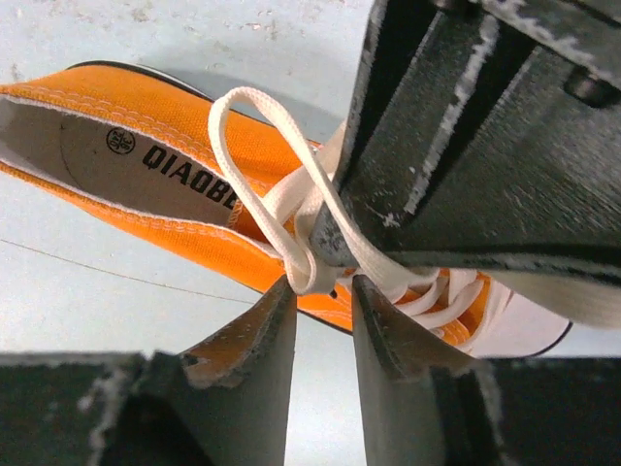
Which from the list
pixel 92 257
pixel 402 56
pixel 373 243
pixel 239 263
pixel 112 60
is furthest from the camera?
pixel 92 257

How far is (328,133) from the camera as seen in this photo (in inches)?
7.80

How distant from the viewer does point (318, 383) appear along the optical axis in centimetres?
23.3

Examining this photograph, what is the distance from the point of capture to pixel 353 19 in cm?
18.6

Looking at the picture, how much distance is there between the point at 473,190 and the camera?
8.1 centimetres

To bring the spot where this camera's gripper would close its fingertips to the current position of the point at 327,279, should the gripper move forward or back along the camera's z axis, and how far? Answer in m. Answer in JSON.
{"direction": "back", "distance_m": 0.024}

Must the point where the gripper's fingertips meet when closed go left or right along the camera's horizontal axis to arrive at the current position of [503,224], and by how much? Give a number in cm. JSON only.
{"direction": "right", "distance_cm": 3.2}

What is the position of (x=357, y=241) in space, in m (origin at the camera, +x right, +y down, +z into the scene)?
(0.012, 0.002, 0.103)

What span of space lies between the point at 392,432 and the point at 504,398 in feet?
0.110

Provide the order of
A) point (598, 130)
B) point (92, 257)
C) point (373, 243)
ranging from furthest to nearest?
1. point (92, 257)
2. point (373, 243)
3. point (598, 130)

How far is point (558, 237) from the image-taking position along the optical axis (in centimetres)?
6.9

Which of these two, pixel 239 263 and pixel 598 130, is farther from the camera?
pixel 239 263

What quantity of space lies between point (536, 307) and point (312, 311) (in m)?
0.099

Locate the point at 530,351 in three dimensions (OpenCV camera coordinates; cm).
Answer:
(10.3, 5.6, 19.2)

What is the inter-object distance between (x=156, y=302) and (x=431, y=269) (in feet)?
0.516

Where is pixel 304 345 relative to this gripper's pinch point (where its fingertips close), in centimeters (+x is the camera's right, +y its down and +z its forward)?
(-0.7, 4.2, 7.7)

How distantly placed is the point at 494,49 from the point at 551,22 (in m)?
0.011

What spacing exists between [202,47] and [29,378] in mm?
178

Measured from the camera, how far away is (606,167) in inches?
2.44

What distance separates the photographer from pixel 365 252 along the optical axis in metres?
0.102

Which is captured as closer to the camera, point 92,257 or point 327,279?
point 327,279

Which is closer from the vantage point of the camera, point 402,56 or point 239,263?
point 402,56

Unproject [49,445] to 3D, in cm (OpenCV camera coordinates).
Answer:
(-1.9, 1.6, 3.1)

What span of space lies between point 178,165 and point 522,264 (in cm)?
14.5

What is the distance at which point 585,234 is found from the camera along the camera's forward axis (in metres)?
0.066

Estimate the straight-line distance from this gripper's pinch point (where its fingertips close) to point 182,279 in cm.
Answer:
9.2

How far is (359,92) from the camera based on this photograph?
89 mm
